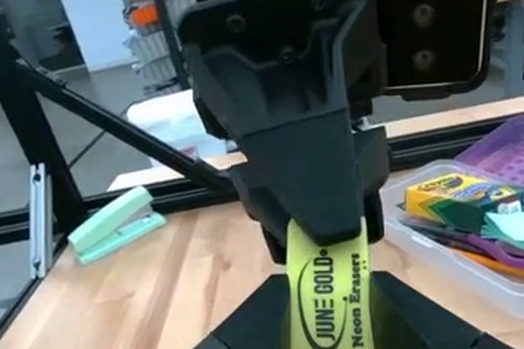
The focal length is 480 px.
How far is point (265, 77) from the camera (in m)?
0.138
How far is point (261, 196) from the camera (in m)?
0.153
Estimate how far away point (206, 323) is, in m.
0.444
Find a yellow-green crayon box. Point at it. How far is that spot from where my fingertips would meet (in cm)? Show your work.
Where the fingertips would meet: pixel (326, 291), depth ≈ 10.9 cm
Yellow-green crayon box: pixel (452, 199), depth ≈ 45.4 cm
Ahead = object depth - fingertip depth = 45.4 - 10.9 = 34.5 cm
Right of the fingertips ≈ 15.4 cm
Down from the fingertips ≈ -2.9 cm
Total distance = √(ahead² + right² + down²) = √(34.5² + 15.4² + (-2.9)²) = 37.9 cm
